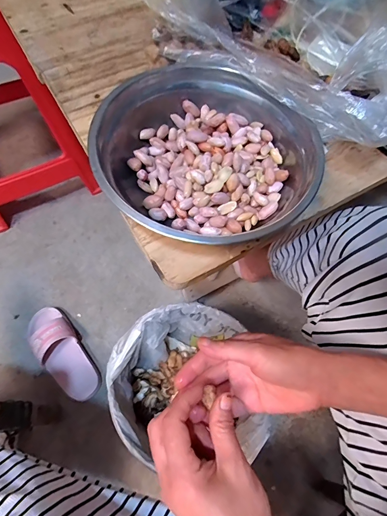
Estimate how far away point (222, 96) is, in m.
0.267
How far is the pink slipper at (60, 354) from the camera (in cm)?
73.2
